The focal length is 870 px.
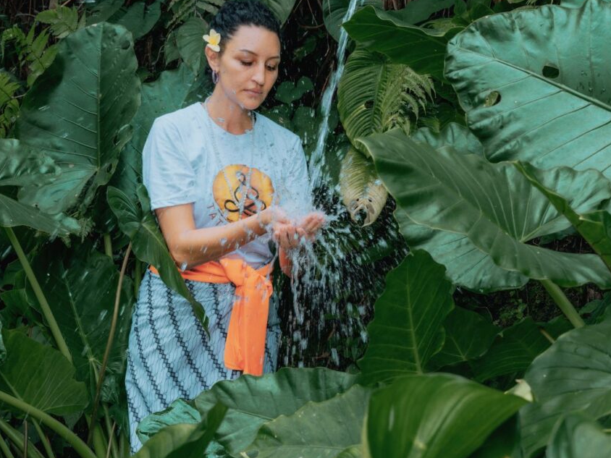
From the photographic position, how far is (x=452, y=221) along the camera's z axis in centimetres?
109

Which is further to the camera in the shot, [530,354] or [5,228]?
[5,228]

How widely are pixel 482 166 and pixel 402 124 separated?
3.61 ft

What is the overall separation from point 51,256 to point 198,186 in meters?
0.62

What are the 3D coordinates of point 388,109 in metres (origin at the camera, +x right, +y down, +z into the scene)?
(0.23, -0.33, 2.42)

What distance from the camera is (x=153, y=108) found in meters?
2.57

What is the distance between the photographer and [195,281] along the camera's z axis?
205 centimetres

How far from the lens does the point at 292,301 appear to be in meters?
2.71

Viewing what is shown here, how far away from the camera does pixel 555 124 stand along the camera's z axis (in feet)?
4.82

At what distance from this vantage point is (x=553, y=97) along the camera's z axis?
4.85ft

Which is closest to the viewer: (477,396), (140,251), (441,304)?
(477,396)

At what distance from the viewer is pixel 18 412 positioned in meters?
2.15

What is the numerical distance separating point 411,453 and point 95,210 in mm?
1836

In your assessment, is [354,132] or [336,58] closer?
[354,132]

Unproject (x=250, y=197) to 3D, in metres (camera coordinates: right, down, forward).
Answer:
(-0.13, -0.07, 2.02)

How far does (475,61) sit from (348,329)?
62.4 inches

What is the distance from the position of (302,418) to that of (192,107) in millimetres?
1105

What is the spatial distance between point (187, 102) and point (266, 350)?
82cm

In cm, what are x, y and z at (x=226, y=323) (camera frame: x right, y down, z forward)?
(-19, 23, 209)

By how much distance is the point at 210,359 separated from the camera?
2097 millimetres

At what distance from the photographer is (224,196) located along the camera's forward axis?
201 cm

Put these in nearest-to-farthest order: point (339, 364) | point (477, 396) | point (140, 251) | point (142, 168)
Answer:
point (477, 396) → point (140, 251) → point (142, 168) → point (339, 364)

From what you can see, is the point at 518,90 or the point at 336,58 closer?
the point at 518,90
